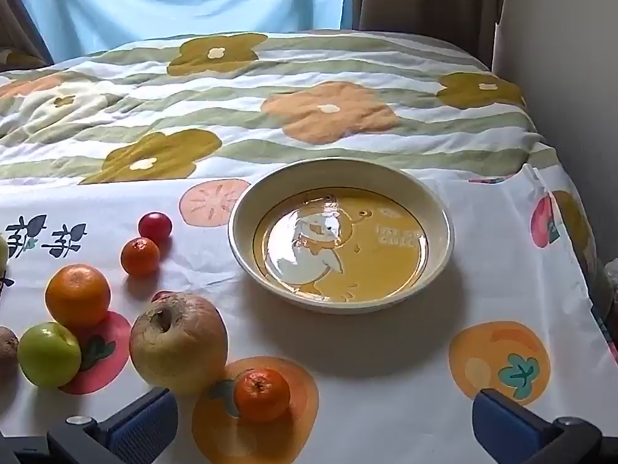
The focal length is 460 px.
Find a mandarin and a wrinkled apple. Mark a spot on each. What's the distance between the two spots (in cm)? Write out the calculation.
Mandarin: pixel (261, 393), depth ≈ 30.1 cm
Wrinkled apple: pixel (179, 341), depth ≈ 29.0 cm
Offset in the image plane ≈ 6.3 cm
Depth offset = 30.1 - 29.0 = 1.1 cm
Total distance = √(offset in the image plane² + depth offset²) = √(6.3² + 1.1²) = 6.4 cm
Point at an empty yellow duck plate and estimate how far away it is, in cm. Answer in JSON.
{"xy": [247, 256], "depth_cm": 39.2}
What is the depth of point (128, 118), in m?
0.99
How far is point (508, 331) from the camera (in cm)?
36.8
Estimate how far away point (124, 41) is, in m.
1.48
